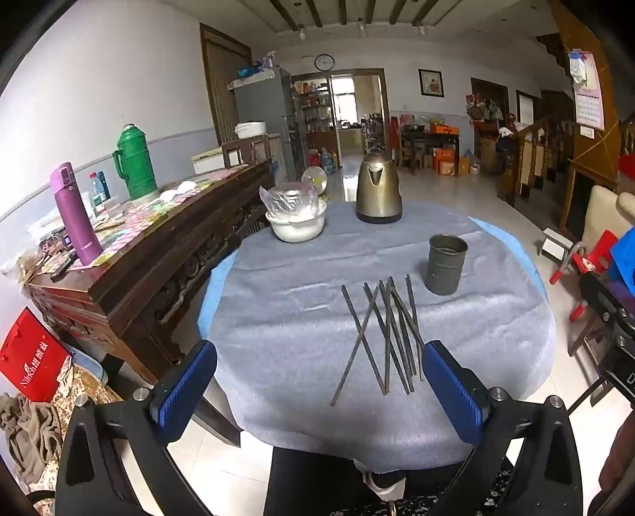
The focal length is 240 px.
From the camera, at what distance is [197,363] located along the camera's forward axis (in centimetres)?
9.0

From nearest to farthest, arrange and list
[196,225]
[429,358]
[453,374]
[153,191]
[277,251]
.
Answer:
[453,374] < [429,358] < [196,225] < [277,251] < [153,191]

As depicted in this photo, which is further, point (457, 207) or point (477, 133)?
point (477, 133)

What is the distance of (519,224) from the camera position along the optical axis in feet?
6.18

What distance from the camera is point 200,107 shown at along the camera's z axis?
6.040ft

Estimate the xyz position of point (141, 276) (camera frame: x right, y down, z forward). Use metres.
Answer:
(-0.347, 0.007, 0.392)

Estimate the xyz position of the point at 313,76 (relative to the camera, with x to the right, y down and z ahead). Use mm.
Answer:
(-68, -3664, 3483)

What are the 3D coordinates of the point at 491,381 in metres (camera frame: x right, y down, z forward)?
(0.267, 0.166, 0.275)

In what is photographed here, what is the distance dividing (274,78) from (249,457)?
3.40m

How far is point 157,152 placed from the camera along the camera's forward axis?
1406 mm

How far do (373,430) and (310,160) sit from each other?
4319 millimetres

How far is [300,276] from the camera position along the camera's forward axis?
0.57m

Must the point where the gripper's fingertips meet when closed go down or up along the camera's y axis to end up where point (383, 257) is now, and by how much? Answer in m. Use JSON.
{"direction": "up", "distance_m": 0.072}

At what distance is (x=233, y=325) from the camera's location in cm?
45.2

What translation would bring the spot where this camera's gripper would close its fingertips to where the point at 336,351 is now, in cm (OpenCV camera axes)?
(3.2, 9.3, 24.8)

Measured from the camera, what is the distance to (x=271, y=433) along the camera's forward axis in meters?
0.30

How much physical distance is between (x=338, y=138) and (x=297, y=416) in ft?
15.83

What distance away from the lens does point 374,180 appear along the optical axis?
2.240 ft

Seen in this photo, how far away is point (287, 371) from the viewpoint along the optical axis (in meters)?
0.36

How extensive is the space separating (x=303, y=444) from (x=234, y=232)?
26.51 inches

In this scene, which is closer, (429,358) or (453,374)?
(453,374)

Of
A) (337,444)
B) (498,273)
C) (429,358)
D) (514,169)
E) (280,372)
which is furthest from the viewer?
(514,169)

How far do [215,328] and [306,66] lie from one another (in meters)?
4.91

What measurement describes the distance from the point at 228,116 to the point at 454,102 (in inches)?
161.76

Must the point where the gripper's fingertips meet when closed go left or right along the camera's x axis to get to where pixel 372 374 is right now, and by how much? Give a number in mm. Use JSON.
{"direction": "right", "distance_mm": 83}

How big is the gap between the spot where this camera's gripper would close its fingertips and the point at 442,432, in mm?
261

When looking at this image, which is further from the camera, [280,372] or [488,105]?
[488,105]
